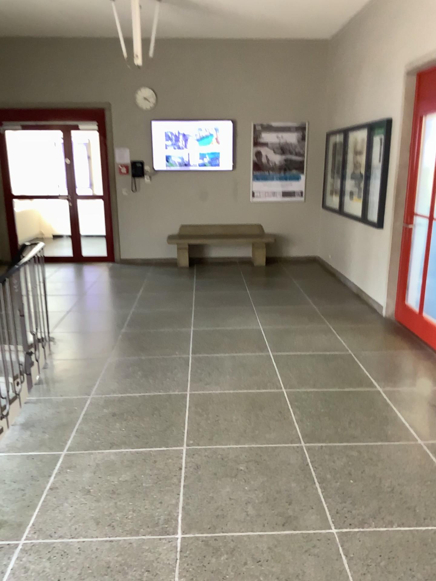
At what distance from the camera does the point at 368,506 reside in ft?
7.49

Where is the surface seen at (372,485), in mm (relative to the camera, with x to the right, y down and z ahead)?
(782, 1016, 2422)

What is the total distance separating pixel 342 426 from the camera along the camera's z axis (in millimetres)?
2965

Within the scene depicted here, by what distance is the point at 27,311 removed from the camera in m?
3.40

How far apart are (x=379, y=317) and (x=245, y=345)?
63.1 inches

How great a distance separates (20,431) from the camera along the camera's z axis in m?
2.93

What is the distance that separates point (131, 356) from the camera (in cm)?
406

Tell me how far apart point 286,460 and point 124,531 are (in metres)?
0.94

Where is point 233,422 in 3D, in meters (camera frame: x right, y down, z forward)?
(0.11, 0.87, 3.04)

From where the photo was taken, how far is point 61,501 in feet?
7.66

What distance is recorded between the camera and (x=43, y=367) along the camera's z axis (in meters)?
3.85

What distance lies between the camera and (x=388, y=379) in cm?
361

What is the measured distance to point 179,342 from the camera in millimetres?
4340

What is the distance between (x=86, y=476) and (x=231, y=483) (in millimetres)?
761

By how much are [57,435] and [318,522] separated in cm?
159

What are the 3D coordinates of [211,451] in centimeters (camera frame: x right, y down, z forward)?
(-3, 95, 273)

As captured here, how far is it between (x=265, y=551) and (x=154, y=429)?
113cm

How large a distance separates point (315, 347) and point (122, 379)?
1.69 metres
